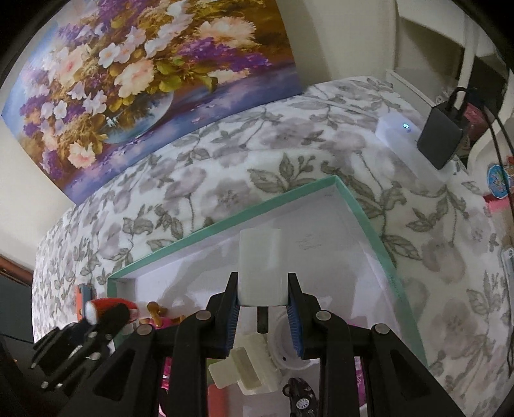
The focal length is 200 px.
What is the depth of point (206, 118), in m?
0.294
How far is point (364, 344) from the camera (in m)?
0.058
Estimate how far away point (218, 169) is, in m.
0.249
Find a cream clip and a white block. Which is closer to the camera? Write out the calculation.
Cream clip: at (246, 372), depth ≈ 12.6 cm
White block: at (260, 268), depth ≈ 9.8 cm
Depths: 9.8 < 12.6
Closer to the camera: white block
